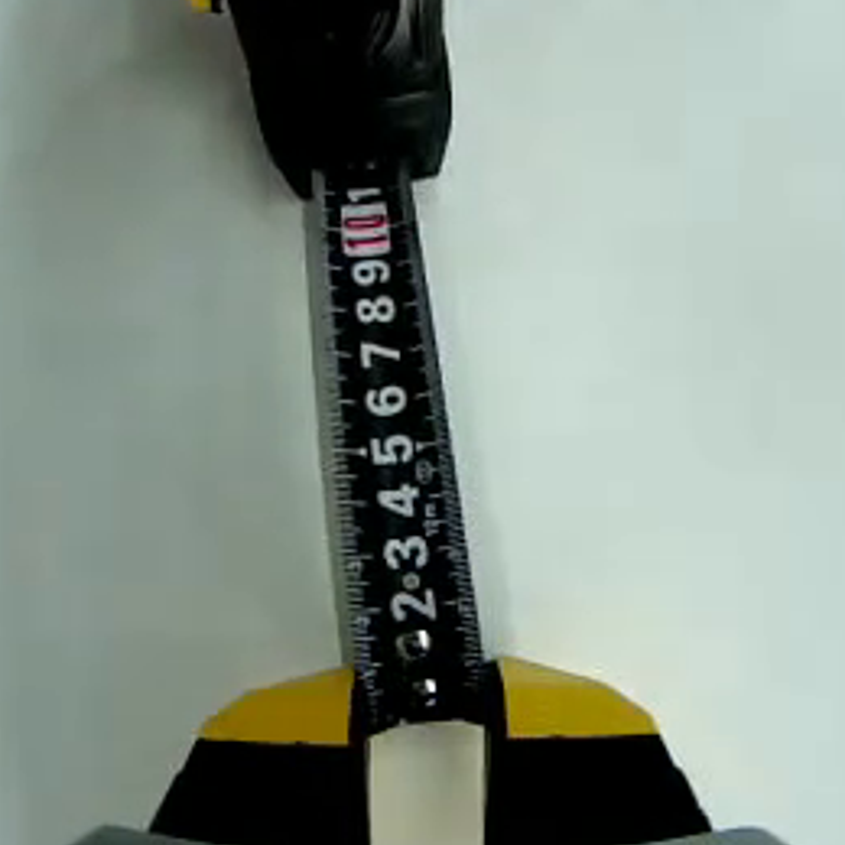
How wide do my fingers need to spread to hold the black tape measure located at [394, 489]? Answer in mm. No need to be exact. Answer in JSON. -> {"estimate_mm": 24}
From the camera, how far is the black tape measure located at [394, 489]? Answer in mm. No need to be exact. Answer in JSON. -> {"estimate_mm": 128}
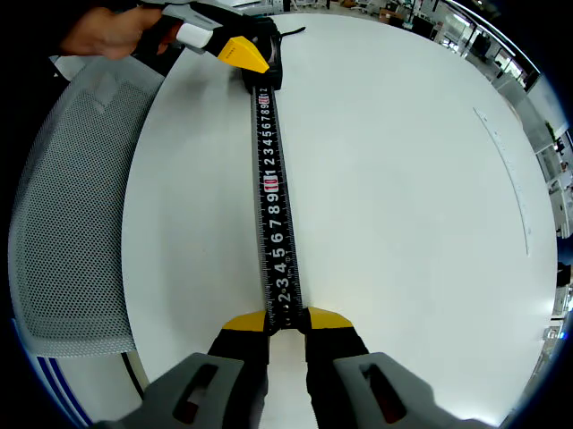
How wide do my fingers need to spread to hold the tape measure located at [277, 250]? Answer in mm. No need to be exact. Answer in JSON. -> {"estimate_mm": 22}
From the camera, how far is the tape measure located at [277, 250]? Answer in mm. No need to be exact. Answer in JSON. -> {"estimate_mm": 123}
